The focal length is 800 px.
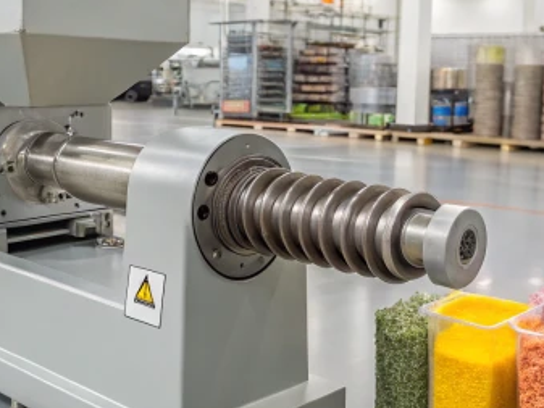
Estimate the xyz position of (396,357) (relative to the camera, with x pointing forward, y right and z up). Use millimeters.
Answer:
(2034, 302, -378)

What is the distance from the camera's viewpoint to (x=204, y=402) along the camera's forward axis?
5.81 feet

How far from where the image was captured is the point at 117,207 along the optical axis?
2.11 meters

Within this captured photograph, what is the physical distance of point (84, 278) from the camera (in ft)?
7.27

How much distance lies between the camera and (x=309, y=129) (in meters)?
12.2

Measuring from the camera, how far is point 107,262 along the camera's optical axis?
2.39 m

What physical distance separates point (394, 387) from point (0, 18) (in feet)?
4.36

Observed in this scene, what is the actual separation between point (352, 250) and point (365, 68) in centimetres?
1188

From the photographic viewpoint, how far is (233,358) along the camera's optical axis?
183cm

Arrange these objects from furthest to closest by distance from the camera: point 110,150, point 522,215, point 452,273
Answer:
point 522,215 → point 110,150 → point 452,273

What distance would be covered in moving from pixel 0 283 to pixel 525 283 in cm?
238

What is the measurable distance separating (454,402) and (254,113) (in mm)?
10990

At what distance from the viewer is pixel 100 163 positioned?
206cm

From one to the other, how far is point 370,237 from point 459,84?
9.92 metres

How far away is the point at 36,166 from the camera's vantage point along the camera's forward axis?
88.4 inches

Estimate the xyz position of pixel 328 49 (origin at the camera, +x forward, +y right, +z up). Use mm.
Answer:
(13315, 908, 2545)

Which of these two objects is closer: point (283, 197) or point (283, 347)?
point (283, 197)

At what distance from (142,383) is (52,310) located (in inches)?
14.0

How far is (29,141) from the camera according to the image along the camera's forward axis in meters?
2.29

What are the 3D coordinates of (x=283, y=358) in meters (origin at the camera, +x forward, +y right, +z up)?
(1.97, 0.02, -0.38)

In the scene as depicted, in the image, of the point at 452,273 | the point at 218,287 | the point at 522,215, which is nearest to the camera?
the point at 452,273

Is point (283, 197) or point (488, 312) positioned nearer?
point (283, 197)

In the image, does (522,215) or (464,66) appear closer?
(522,215)
